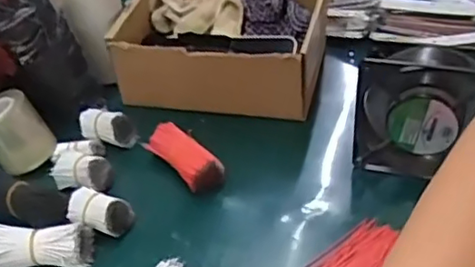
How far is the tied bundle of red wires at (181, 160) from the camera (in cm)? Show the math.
Edges: (155, 128), (218, 186)
Physical span ≈ 8.6 cm
Apparent span = √((218 - 155)² + (186 - 128)²) = 86 px
Focal length ≈ 600 px
Depth = focal length × physical span / apparent span = 600 × 8.6 / 86 = 60.0 cm
